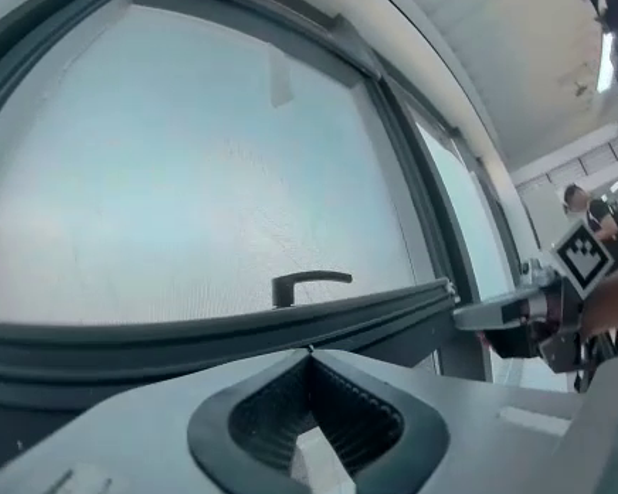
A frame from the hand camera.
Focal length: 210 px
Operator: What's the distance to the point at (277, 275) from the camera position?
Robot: 0.279 metres
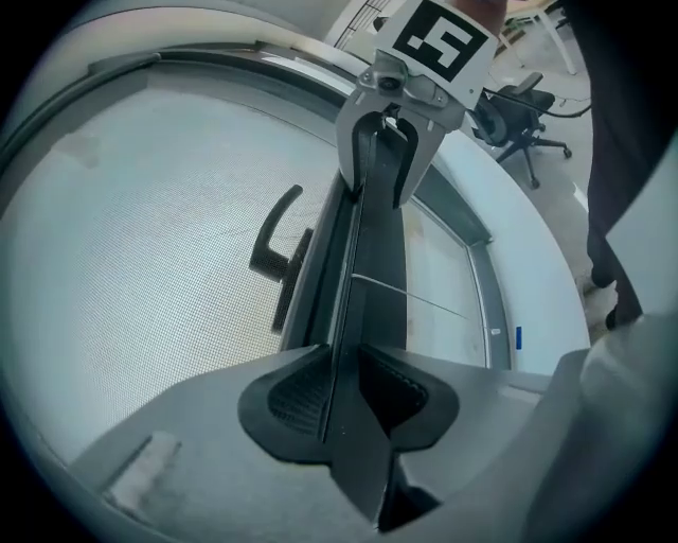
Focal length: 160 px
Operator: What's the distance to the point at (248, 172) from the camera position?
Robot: 0.204 metres
